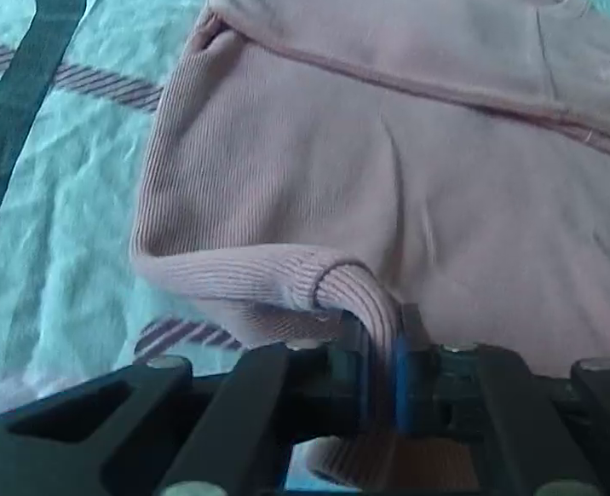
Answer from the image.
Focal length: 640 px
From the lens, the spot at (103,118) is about 11 in away.
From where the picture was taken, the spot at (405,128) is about 14 in away.
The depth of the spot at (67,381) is 8 in.
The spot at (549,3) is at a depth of 21 in.
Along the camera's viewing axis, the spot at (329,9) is 15 in out.
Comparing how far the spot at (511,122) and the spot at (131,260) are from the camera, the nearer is the spot at (131,260).
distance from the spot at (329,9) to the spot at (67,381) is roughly 11 in
